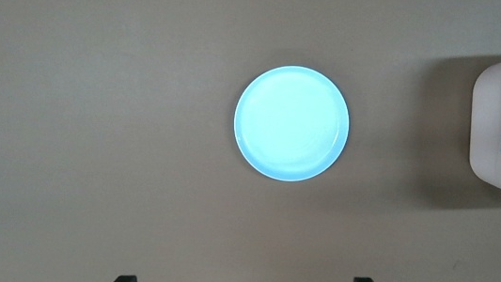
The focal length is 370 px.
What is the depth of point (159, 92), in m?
0.600
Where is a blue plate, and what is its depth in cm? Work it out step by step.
Pixel: (290, 120)
Opposite edges: (234, 123), (348, 123)
Size in pixels = 348 - 234 = 114 px
Real size ≈ 18.5 cm
Distance from the camera = focal length × real size / size in pixels = 370 × 18.5 / 114 = 60.0 cm
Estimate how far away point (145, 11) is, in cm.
57.9
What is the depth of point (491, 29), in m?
0.585
